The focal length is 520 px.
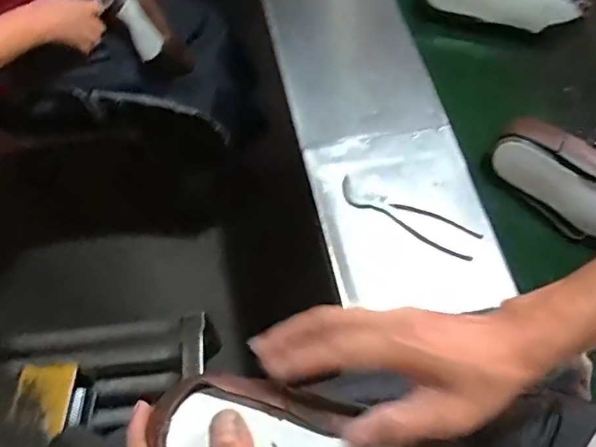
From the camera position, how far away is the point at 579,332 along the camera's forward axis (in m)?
0.331

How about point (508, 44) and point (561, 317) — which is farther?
point (508, 44)

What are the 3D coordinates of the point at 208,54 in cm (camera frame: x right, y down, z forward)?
(-20.3, -38.3, 118.7)

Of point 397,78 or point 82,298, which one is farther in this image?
point 82,298

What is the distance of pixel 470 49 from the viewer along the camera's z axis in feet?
2.979

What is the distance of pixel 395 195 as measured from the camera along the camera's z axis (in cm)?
70.9

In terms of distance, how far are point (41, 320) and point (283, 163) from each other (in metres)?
0.796

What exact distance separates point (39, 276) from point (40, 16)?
785mm

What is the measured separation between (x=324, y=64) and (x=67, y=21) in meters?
0.464

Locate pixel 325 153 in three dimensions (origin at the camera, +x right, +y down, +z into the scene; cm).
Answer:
(3.9, -10.0, 73.6)

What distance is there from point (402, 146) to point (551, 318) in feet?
1.467

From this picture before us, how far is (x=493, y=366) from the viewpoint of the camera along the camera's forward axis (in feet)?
1.055

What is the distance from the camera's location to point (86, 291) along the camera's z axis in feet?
4.801

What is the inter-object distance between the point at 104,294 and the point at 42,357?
1.400 feet

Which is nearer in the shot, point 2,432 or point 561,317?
point 561,317

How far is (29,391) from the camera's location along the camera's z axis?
898 mm

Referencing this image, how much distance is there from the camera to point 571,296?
34.9 centimetres

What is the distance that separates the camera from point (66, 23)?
916mm

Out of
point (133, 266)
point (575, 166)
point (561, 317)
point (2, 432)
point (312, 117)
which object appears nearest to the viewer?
point (561, 317)

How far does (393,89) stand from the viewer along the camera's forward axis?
0.792 m

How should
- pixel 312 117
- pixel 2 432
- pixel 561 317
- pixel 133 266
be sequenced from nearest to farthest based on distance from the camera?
1. pixel 561 317
2. pixel 312 117
3. pixel 2 432
4. pixel 133 266

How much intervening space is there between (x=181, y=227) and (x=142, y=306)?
245 millimetres

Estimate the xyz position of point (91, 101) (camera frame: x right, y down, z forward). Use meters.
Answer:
(-0.388, -0.230, 0.994)
